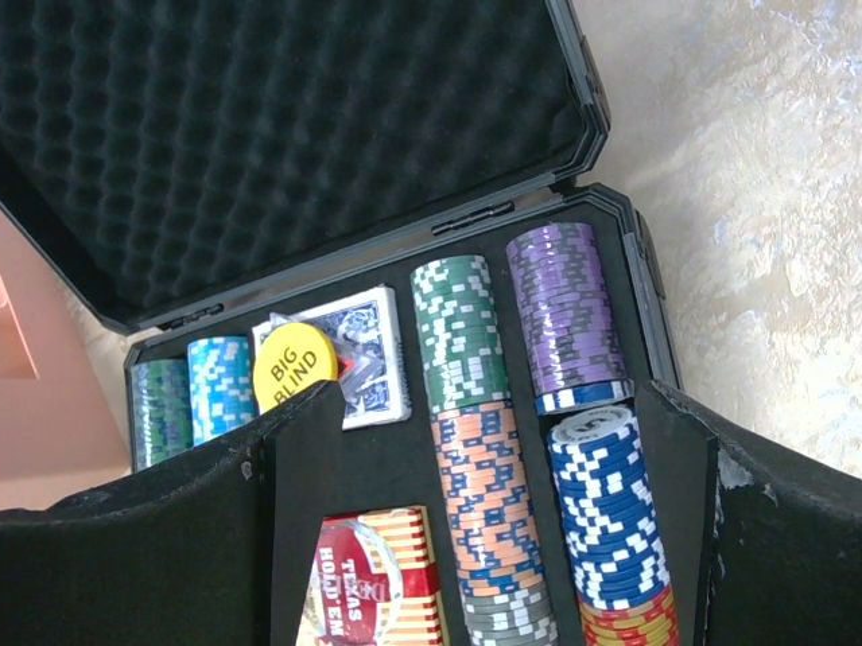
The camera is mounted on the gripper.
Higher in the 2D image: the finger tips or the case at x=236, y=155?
the case at x=236, y=155

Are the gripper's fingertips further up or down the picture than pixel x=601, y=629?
up

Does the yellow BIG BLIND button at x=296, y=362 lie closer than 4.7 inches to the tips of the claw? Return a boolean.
false

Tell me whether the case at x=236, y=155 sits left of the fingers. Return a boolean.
true

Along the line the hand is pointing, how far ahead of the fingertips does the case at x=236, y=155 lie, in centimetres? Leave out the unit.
18.2

